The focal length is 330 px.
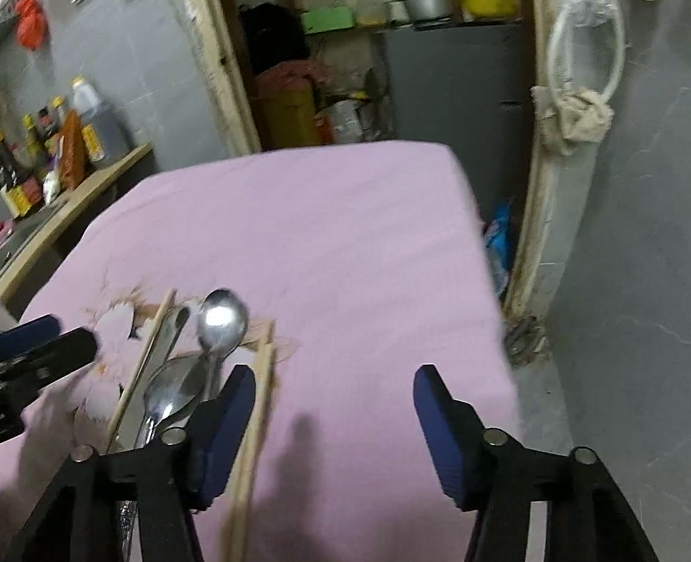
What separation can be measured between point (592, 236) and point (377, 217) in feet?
2.27

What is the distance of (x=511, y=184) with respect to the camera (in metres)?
1.08

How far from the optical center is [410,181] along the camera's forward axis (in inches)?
11.55

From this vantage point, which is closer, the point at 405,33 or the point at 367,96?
the point at 405,33

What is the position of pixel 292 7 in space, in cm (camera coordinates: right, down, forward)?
(-25.8, -143.8, 128.2)

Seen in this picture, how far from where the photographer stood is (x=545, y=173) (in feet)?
2.10

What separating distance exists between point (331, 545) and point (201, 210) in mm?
307

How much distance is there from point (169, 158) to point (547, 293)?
3.677ft

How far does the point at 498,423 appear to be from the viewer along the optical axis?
5.13 inches

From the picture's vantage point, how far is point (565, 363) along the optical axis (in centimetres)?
78.7

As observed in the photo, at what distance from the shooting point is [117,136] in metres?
0.58

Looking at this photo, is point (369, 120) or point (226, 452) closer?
point (226, 452)

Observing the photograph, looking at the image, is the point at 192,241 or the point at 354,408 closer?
the point at 354,408

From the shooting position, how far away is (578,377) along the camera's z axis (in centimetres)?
70.1

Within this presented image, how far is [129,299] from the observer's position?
0.23 meters

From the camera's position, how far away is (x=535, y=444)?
2.284ft

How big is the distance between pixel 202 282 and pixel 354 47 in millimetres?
1841

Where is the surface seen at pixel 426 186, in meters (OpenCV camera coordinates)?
(0.074, -0.085, 0.285)

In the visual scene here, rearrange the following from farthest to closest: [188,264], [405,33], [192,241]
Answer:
1. [405,33]
2. [192,241]
3. [188,264]

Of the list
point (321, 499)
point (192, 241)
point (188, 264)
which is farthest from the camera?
point (192, 241)

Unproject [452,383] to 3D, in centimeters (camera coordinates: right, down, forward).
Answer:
(5.3, 4.9, 15.0)

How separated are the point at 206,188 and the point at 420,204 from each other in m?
0.24

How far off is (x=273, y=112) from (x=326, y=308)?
146.9cm
